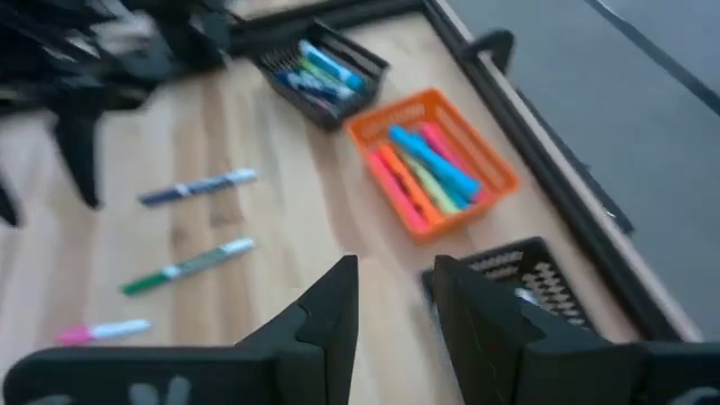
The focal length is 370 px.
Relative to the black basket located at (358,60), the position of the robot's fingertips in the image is lower.
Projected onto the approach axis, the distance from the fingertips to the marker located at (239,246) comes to 10in.
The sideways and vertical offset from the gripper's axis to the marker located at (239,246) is 5in left and 5in down.
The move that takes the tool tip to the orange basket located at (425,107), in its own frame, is 2in right, 1in up and 13in forward.
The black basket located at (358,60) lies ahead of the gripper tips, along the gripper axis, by 16in.
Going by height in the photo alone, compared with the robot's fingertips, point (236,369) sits lower.
